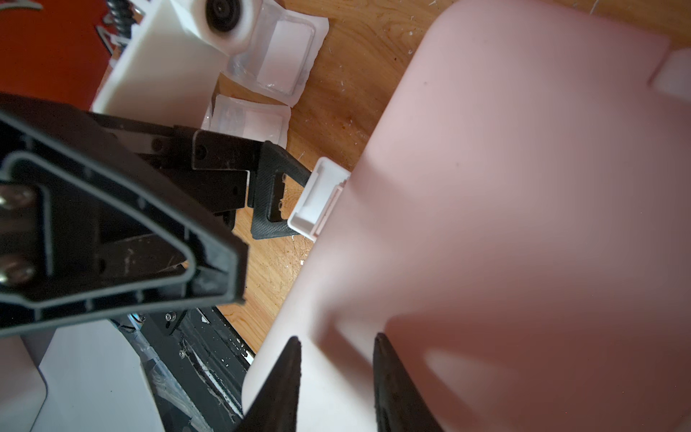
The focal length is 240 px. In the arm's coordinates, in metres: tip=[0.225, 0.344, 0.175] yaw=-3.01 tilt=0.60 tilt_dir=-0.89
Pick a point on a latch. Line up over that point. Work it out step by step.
Latch: at (317, 197)
Spot straight below the gripper: (344, 343)
Error right in the picture ≈ -0.018 m
Error up in the picture ≈ 0.058 m
Picture right, in the arm's axes = (cos(yaw), sin(yaw)) = (cos(-3.01), sin(-3.01)) = (-0.991, -0.131)
Picture up, in the arm's axes = (-sin(yaw), cos(yaw)) = (0.131, -0.991)
Move = error right × picture right + error up × picture up = -0.018 × (-0.991, -0.131) + 0.058 × (0.131, -0.991) = (0.025, -0.055) m
Goal = tip + move = (0.225, 0.344) + (0.025, -0.055) = (0.250, 0.289) m
Length of the move = √(0.025² + (-0.055)²) = 0.060 m
Lined up already (within 0.02 m)? 0.060 ≥ 0.02, so no
